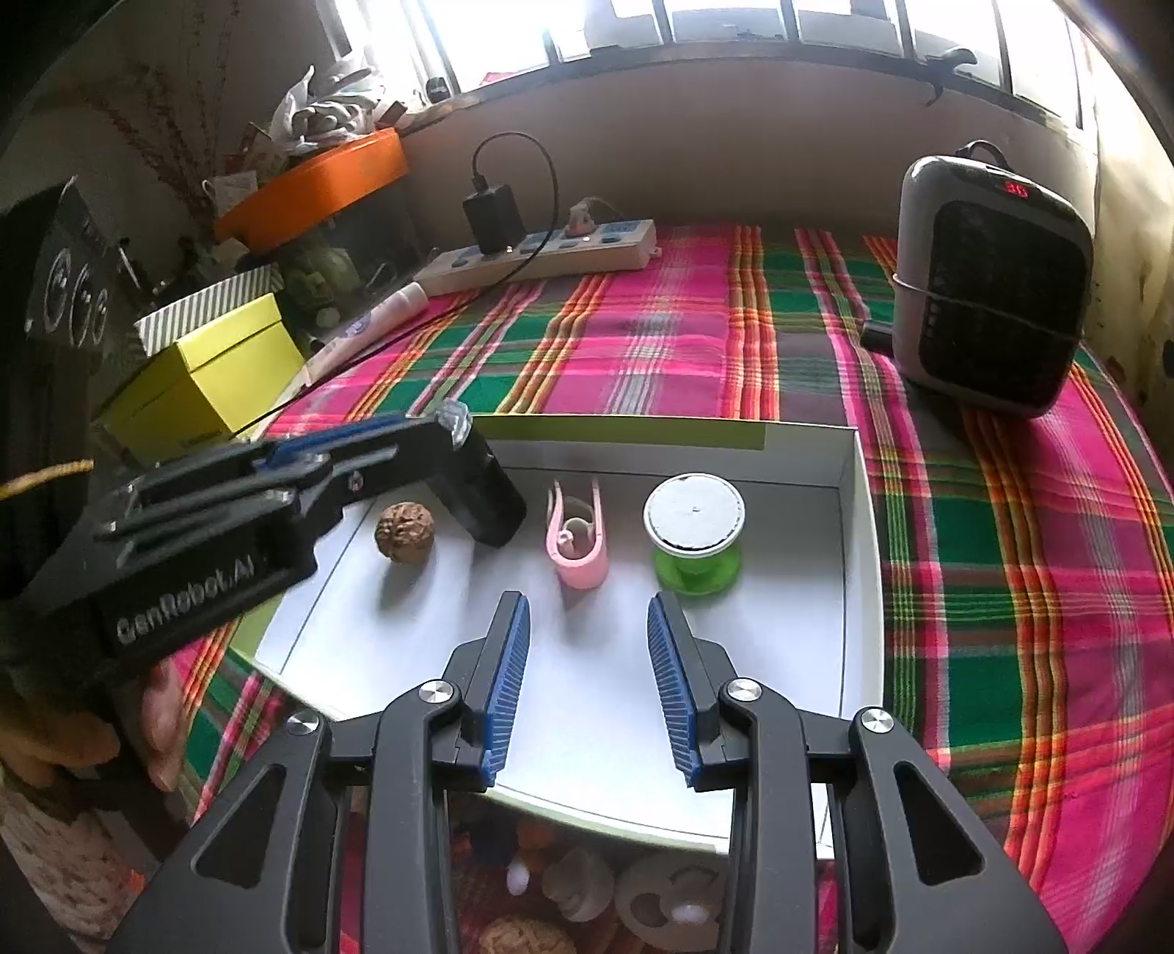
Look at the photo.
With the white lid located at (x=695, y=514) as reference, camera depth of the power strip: farther.
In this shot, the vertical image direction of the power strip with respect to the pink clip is up.
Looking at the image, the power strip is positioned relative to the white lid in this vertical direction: up.
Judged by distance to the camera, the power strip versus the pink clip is farther.
